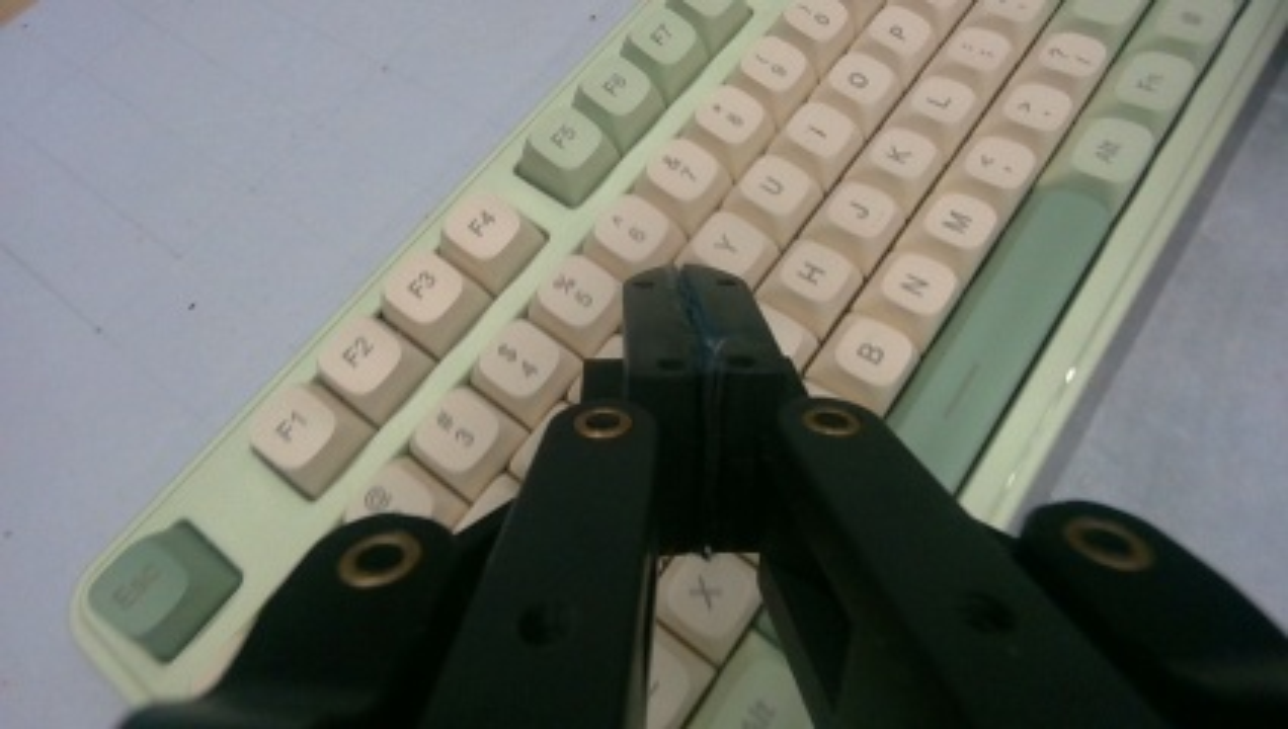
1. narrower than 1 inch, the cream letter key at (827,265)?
yes
